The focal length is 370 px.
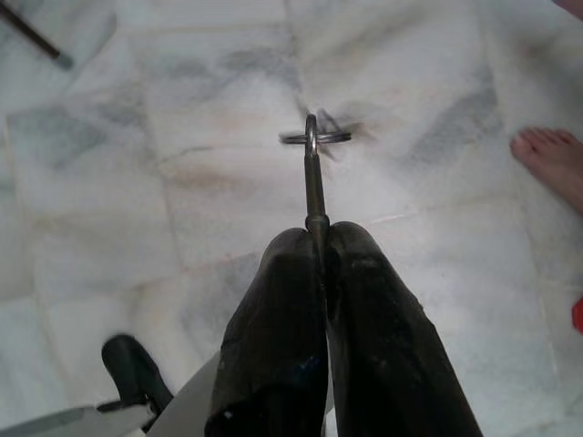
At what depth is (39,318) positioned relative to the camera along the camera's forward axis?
657mm

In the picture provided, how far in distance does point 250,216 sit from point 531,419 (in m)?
0.588

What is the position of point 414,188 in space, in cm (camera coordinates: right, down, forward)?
(21.5, -4.3, 62.9)

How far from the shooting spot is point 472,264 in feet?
2.045

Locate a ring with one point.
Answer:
[313,137]

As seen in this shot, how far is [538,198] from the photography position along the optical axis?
0.624 metres

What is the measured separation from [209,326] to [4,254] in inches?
15.98

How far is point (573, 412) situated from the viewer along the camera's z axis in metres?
0.607

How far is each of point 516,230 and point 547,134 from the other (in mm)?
174

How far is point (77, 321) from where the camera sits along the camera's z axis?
2.136 feet

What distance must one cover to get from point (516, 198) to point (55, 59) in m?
0.850

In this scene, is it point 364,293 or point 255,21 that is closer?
point 364,293

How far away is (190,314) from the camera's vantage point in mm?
638

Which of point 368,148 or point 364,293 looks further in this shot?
point 368,148

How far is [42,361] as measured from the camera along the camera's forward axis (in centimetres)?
65.3

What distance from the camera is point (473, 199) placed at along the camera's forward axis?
0.626 m

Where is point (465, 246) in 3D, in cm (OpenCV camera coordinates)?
(30.2, 5.7, 62.4)
